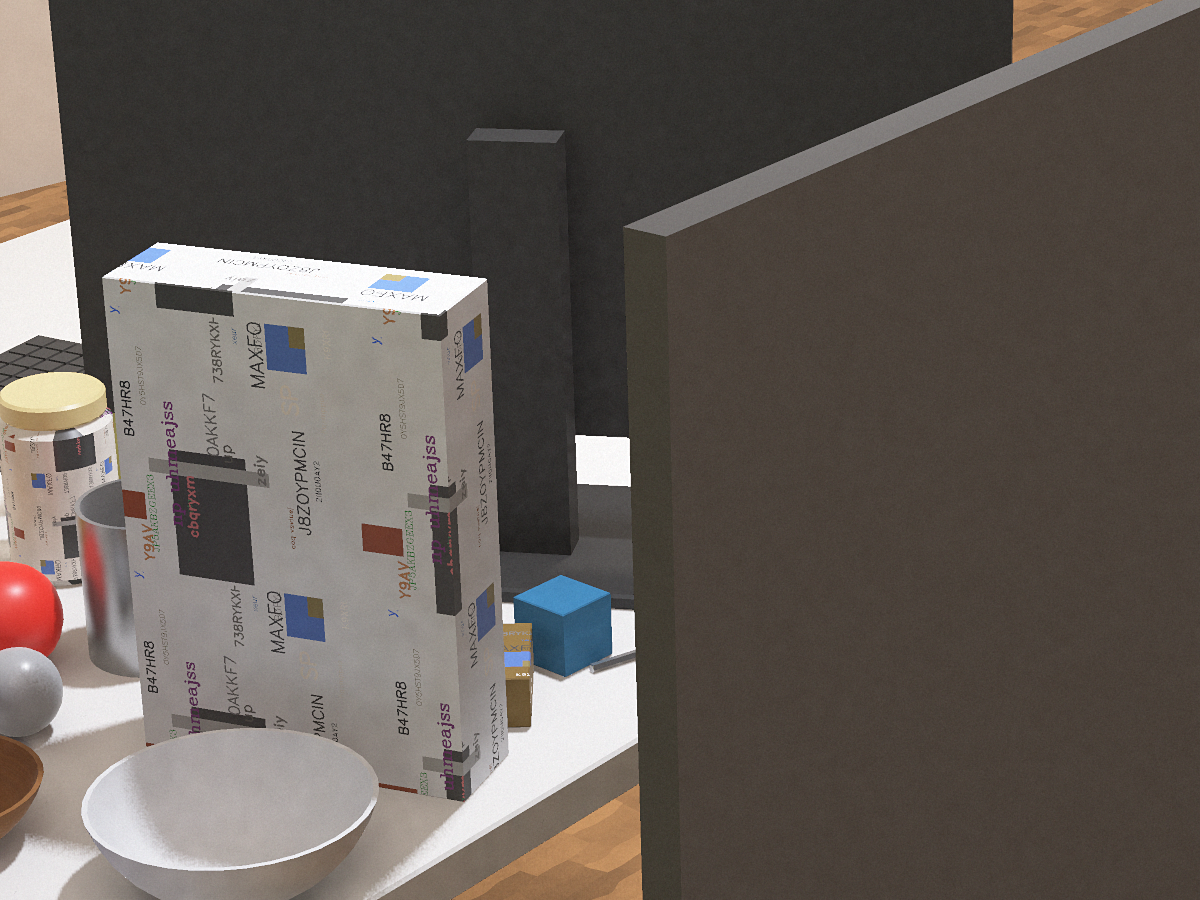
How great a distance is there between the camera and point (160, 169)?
2.015 metres

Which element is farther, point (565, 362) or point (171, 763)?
point (565, 362)

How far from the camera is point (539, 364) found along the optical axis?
1986mm

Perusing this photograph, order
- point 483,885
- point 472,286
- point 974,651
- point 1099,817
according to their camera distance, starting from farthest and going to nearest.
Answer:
point 483,885, point 472,286, point 1099,817, point 974,651

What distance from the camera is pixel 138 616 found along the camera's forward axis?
1.796 m

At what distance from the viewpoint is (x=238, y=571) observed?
5.769 ft

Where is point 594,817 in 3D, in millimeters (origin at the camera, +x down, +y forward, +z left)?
(345, 3037, 5)

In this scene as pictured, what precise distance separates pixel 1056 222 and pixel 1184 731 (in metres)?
0.329

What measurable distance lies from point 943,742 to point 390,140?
704 mm

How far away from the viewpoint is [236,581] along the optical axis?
1.762 meters

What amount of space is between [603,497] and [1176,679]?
61.0 cm

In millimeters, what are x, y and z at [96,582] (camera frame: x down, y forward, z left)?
(78, 1899, 296)

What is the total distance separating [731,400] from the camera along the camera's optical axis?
1.229 meters

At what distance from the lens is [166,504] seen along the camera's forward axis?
1761mm

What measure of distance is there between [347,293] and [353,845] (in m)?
0.286

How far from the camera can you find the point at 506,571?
2.012m

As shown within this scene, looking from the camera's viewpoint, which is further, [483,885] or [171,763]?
[483,885]
